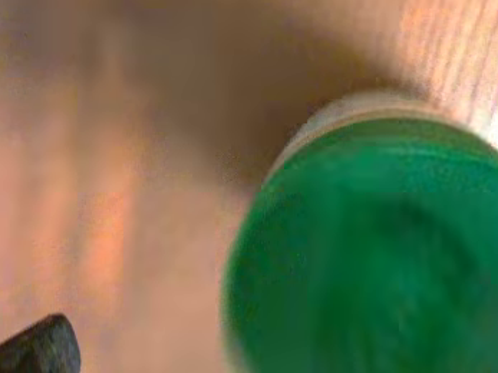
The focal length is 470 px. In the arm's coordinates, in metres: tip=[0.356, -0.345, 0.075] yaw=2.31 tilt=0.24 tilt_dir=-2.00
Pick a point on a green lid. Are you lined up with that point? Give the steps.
Green lid: at (343, 355)
Spot straight below the gripper: (301, 344)
Gap right in the image ≈ 0.008 m
Gap up in the image ≈ 0.002 m
Image right, in the arm's axes = (cos(yaw), sin(yaw)) = (cos(2.31), sin(2.31)) = (-0.674, 0.739)
Image up, in the arm's axes = (-sin(yaw), cos(yaw)) = (-0.739, -0.674)
Move = gap right × image right + gap up × image up = 0.008 × (-0.674, 0.739) + 0.002 × (-0.739, -0.674) = (-0.007, 0.005) m
Goal = tip + move = (0.356, -0.345) + (-0.007, 0.005) = (0.349, -0.340) m
Length of the move = √((-0.007)² + 0.005²) = 0.009 m
Lined up (within 0.02 m)? 0.009 < 0.02, so yes
